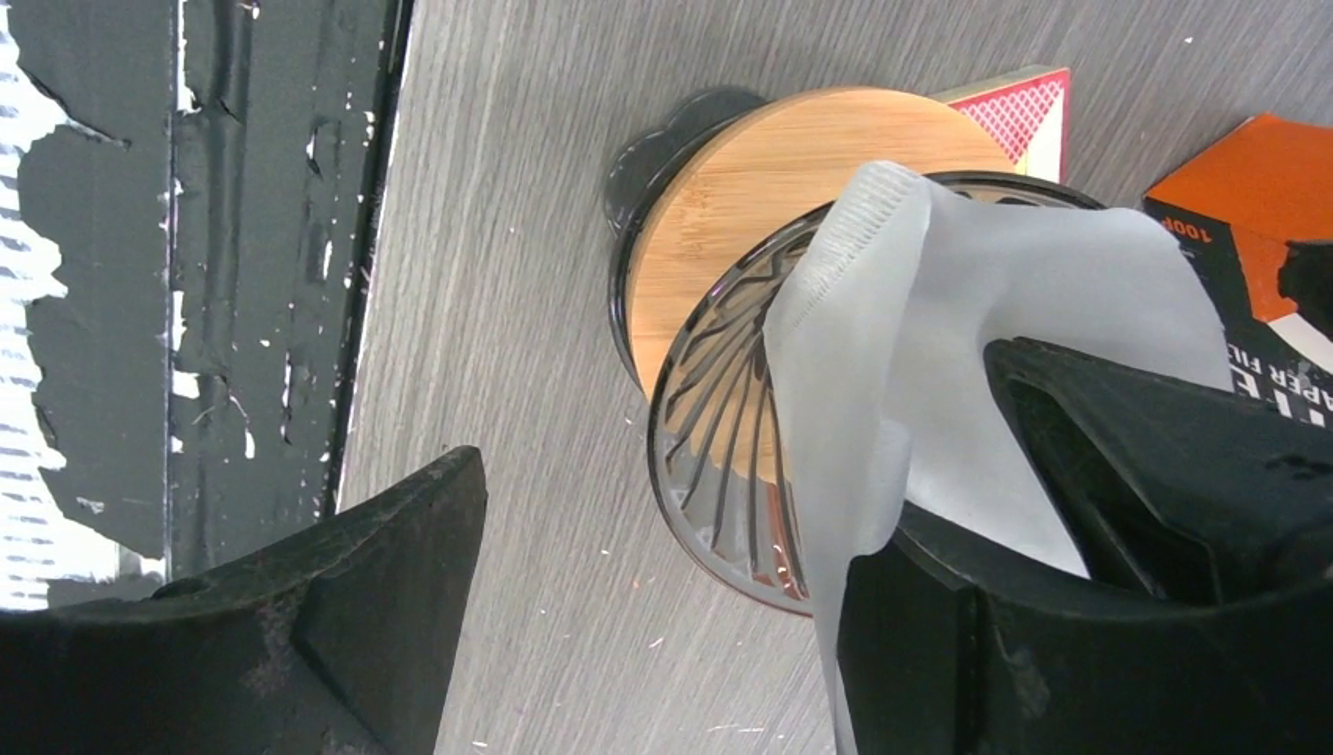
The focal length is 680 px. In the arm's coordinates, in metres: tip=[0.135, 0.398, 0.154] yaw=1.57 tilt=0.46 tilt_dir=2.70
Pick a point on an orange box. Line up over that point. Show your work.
Orange box: pixel (1242, 203)
Where the gripper would land: (644, 468)
Gap right in the image ~ 0.255 m
Gap up in the image ~ 0.029 m
Image right, in the arm's axes = (cos(yaw), sin(yaw)) = (cos(1.57), sin(1.57)) = (0.001, 1.000)
Image up, in the arm's axes = (-sin(yaw), cos(yaw)) = (-1.000, 0.001)
Move = gap right * image right + gap up * image up = 0.255 * (0.001, 1.000) + 0.029 * (-1.000, 0.001) = (-0.029, 0.255) m
Goal = tip + move = (0.135, 0.398) + (-0.029, 0.255) = (0.106, 0.653) m
Length of the move = sqrt((-0.029)**2 + 0.255**2) = 0.257 m
Lined up before moving (within 0.02 m)? 0.257 >= 0.02, so no
